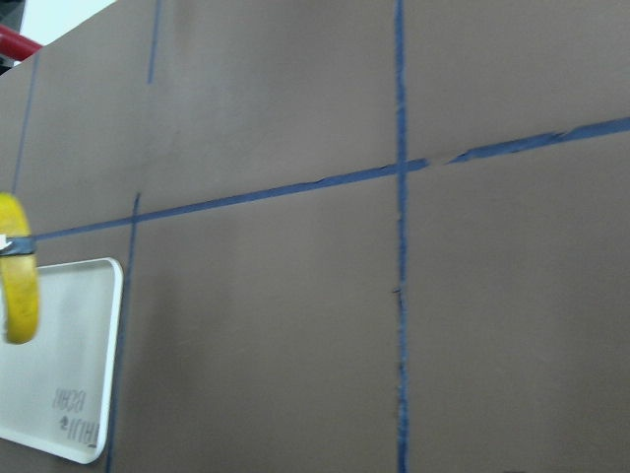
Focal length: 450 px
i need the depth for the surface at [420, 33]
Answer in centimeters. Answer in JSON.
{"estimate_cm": 43.1}
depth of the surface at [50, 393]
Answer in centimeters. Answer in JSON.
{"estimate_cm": 67.3}
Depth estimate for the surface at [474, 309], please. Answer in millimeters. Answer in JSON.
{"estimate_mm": 359}
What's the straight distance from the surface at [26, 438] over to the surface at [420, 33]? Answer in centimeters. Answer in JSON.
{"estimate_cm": 77.3}
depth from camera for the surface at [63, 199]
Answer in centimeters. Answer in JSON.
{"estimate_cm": 76.2}
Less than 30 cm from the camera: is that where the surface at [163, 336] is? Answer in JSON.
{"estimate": false}
